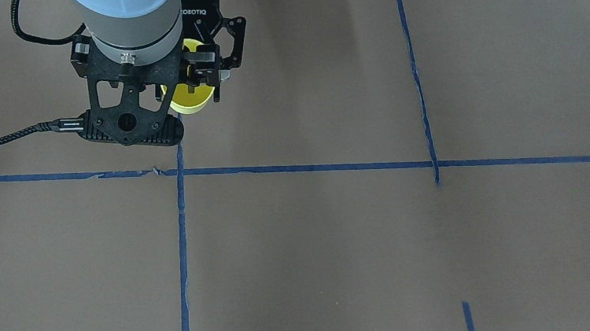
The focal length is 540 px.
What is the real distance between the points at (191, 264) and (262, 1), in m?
0.470
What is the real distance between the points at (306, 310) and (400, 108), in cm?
36.1
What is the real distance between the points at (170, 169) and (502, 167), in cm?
52.3
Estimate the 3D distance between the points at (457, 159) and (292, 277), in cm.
32.8
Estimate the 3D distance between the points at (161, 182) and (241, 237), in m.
0.146
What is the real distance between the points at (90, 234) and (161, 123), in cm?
41.3
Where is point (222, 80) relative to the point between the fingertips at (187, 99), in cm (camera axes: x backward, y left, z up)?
0.4, -4.2, 2.3
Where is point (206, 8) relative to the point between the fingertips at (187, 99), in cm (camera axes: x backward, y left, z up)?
-0.5, -2.3, 11.3
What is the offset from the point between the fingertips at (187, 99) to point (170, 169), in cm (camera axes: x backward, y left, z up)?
-16.9, 3.6, -10.5
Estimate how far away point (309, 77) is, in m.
0.914
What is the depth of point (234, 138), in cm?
85.9
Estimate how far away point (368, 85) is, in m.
0.914
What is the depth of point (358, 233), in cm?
81.0
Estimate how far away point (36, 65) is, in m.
0.899
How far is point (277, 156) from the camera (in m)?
0.852
